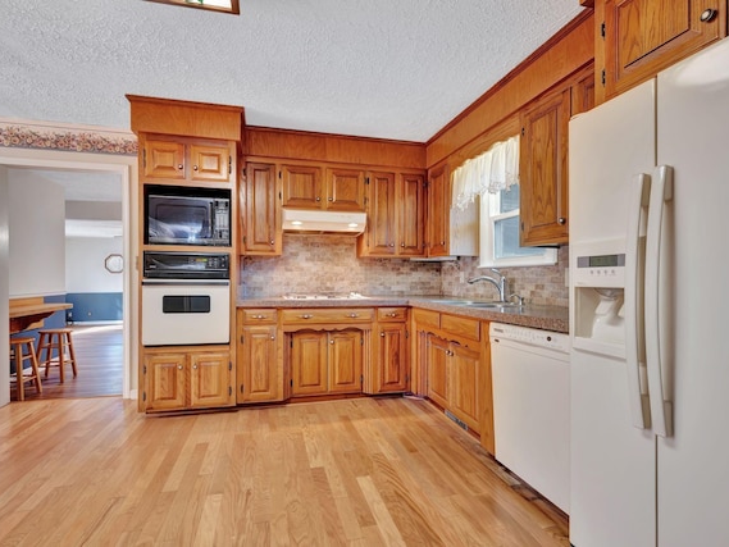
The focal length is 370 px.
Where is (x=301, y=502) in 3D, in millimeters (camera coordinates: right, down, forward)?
(-308, 1121, 1825)

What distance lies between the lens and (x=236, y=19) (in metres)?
1.94

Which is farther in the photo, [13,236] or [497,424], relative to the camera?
[13,236]

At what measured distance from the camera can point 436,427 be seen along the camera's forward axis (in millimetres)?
2761

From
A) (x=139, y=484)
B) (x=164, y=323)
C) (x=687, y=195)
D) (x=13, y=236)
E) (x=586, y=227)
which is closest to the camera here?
(x=687, y=195)

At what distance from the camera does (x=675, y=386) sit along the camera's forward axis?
3.56ft

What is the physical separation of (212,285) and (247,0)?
1.99 metres

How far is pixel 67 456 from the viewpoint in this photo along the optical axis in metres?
2.28

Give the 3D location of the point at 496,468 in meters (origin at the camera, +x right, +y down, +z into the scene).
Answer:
(0.76, 1.12, 2.16)

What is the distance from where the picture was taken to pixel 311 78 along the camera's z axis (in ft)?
8.29

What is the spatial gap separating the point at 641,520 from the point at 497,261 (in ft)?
7.12

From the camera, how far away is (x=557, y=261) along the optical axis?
2.50m

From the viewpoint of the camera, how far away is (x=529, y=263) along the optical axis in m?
2.73

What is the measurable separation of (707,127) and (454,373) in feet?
6.79

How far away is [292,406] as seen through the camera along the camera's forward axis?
3.21 meters

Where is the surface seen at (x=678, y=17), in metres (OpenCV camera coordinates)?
(1.06, -0.86, 1.28)

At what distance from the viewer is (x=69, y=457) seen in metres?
2.26

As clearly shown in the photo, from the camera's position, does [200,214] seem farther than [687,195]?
Yes

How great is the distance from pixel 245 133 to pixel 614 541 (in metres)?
3.53

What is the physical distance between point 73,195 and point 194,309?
4714 mm

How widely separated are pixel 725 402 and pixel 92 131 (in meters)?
4.38

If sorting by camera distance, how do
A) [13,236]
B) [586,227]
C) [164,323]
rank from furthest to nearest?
1. [13,236]
2. [164,323]
3. [586,227]
